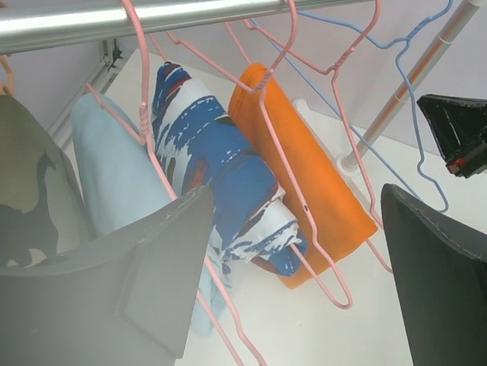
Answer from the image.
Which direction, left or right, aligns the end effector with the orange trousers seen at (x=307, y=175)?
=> That's right.
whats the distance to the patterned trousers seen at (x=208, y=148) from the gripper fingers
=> Around 25.8 cm to the patterned trousers seen at (x=208, y=148).
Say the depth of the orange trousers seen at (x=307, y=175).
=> I'd estimate 41.9 cm.
